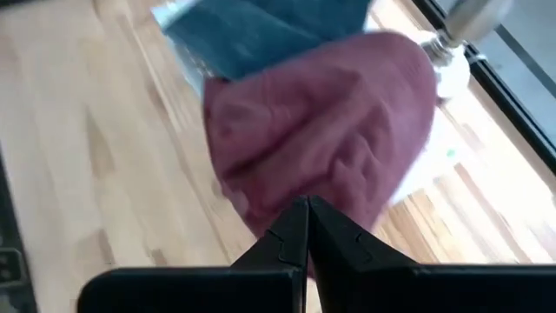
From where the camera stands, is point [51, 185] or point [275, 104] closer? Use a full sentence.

Between point [51, 185] and point [275, 104], the one that comes first in depth is point [275, 104].

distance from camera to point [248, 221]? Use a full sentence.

Point [248, 221] appears at a camera distance of 0.197 m.

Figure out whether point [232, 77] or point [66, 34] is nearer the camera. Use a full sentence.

Between point [66, 34] and point [232, 77], the one more in the foreground is point [232, 77].

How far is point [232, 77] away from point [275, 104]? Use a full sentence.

As the crow flies, point [232, 77] to point [275, 104] is 0.060 m.

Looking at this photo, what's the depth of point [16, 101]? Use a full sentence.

The distance from the camera to point [16, 101] is 0.416 m.

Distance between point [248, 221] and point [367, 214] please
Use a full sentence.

The distance separating point [248, 221] and point [367, 214] is roughly 0.082 m.

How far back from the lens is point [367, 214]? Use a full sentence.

Relative to the camera, point [367, 214] sits at a depth of 0.185 m.

